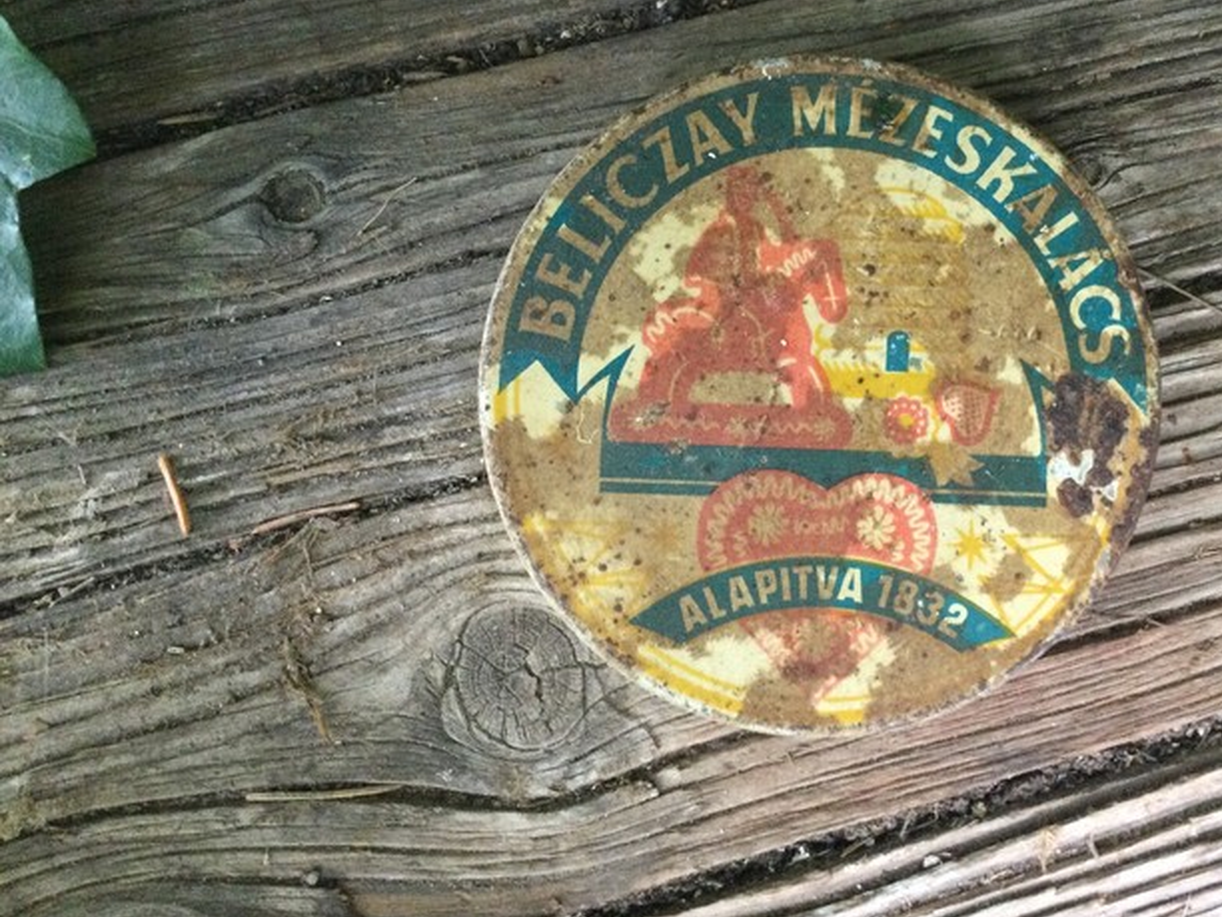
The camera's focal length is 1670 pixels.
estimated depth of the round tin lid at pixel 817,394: 0.337 meters
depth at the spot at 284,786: 0.360 meters
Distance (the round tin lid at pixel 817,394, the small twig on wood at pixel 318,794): 0.140 meters
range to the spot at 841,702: 0.339 meters
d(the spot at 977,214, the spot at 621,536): 0.097 meters
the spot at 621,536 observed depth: 0.336 meters
